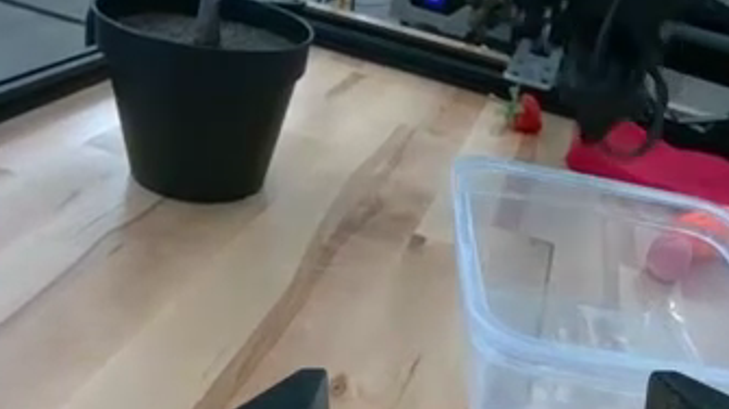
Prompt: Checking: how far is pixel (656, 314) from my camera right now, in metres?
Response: 0.39

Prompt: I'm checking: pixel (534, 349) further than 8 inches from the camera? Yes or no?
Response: yes

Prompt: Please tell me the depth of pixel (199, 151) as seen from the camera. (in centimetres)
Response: 41

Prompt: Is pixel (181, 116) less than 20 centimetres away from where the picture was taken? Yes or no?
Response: no

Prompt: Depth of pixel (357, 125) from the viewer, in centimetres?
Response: 57

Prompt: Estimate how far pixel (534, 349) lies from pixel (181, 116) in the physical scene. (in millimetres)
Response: 237

